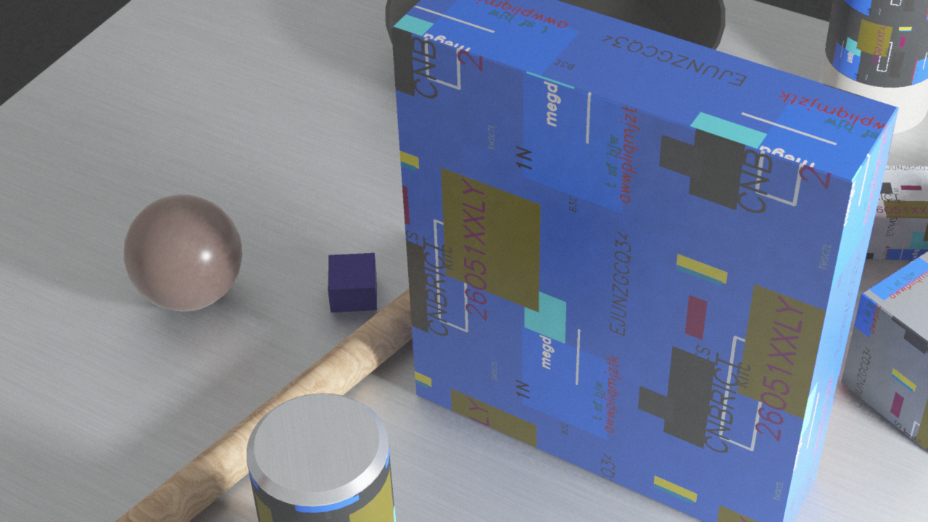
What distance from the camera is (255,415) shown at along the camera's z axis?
2.766 ft

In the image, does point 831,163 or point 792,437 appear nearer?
point 831,163

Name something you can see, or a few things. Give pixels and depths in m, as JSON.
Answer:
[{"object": "ball", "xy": [183, 252], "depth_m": 0.887}]

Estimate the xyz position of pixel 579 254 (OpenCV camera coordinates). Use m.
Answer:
(0.055, -0.003, 0.732)

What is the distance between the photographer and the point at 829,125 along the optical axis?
0.643m

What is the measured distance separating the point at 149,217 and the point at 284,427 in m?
0.236

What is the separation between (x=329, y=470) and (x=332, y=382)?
174mm

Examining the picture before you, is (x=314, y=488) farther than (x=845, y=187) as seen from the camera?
Yes

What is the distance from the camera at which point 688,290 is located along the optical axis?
2.323 feet

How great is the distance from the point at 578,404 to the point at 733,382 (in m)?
0.103

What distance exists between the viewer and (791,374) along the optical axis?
707 millimetres

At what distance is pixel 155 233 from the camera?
2.919 feet

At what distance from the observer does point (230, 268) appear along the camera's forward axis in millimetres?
908

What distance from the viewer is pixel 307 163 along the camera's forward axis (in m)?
1.033

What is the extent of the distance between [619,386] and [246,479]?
217mm

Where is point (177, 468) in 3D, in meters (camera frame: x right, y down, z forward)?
(-0.159, 0.116, 0.849)

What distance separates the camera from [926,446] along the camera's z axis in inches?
33.21
